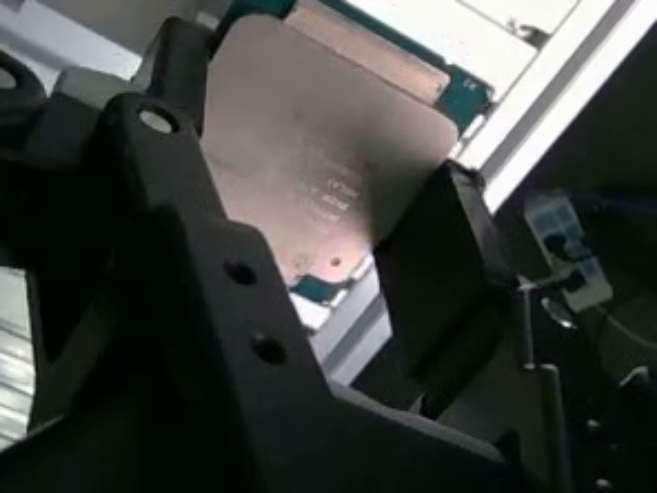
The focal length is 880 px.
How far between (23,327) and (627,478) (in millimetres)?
434

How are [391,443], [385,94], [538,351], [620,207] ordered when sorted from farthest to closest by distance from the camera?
[620,207]
[385,94]
[538,351]
[391,443]

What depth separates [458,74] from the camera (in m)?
0.141

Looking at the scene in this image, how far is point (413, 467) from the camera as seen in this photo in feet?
0.281

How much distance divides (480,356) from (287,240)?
0.147 ft

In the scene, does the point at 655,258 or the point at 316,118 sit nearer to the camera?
the point at 316,118

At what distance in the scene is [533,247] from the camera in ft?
4.809

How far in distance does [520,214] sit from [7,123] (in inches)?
53.72

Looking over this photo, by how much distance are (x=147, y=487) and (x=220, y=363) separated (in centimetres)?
1.1

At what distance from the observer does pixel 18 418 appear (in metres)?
0.517

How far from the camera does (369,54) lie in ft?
0.449

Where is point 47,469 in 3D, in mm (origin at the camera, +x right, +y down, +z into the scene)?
(-21, 17, 66)

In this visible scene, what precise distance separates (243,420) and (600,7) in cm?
36.9

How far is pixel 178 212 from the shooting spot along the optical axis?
0.086 metres

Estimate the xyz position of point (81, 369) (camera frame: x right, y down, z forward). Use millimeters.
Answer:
(-26, 13, 91)

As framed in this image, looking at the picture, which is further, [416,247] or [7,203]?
[416,247]

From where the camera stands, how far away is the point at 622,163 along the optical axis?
137.3 centimetres

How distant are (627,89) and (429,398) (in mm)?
1271

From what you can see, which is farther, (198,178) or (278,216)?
(278,216)

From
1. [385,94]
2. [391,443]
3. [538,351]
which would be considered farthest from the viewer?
[385,94]

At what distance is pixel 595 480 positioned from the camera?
8.9 cm

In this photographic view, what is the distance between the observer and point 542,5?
39.2cm

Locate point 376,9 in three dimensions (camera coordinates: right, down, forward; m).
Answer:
(0.021, -0.105, 0.387)
